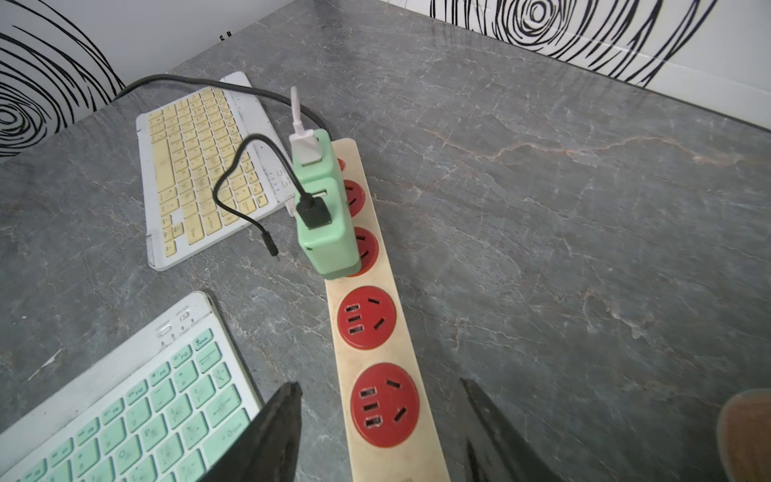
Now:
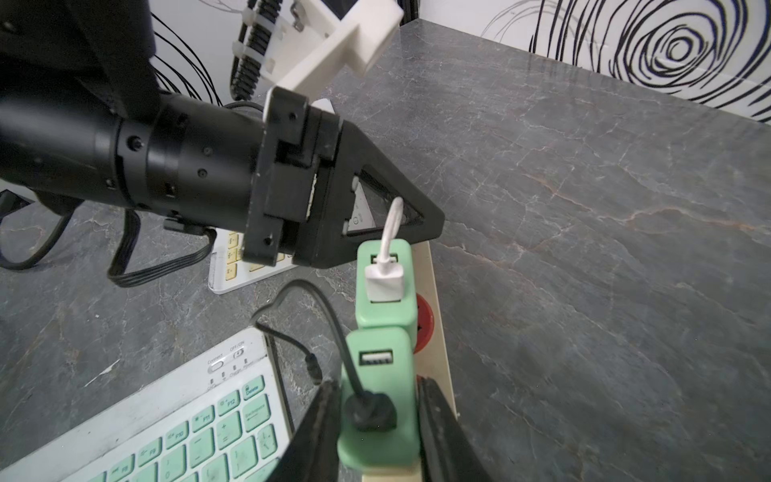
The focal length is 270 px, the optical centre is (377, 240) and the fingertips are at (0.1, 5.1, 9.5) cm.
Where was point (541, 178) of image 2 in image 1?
[435, 131]
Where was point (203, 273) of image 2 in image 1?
[136, 257]
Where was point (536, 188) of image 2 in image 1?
[431, 140]
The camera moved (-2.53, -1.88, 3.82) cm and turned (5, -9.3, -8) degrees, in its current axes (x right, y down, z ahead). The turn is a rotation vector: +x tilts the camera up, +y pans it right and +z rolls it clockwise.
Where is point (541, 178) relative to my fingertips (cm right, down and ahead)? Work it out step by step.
Match in image 1: (435, 131)
Lens distortion: small
With the camera's turn undone = (435, 131) rotated by (-5, 9.3, 8) degrees = (494, 165)
Parallax in x = 494 - 541 = -47 px
Pixels from centre = 494 - 377 = 117 px
Depth = (focal length * move right - pixels from centre * move ahead) / parallax = (270 * (-2.53) - 117 * 3.82) / (-47) = (-683.1 - 446.94) / (-47) = -1130.04 / (-47) = 24.0 cm
Right of the camera ≈ 14.7 cm
Down from the camera ≈ -5.1 cm
Offset = (right, down, depth) - fingertips = (14.7, -5.1, 24.0) - (0.1, 5.1, 9.5) = (14.6, -10.2, 14.5) cm
If I closed now, would that point be between the fingertips? no
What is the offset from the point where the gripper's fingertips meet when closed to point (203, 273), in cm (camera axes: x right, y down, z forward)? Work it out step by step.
Match in image 1: (136, 257)
Lens distortion: small
With the camera's turn undone = (136, 257) rotated by (-5, 9.3, 8) degrees = (203, 250)
Parallax in y = 250 - 273 = -23 px
Pixels from centre = 250 - 240 = 10 px
Depth = (focal length * move down - pixels from centre * move ahead) / parallax = (270 * (-1.88) - 10 * 3.82) / (-23) = (-507.6 - 38.2) / (-23) = -545.8 / (-23) = 23.7 cm
Right of the camera ≈ -15.3 cm
Down from the camera ≈ 2.7 cm
Offset = (right, down, depth) - fingertips = (-15.3, 2.7, 23.7) - (0.1, 5.1, 9.5) = (-15.4, -2.4, 14.2) cm
If I closed now, would that point be between the fingertips? no
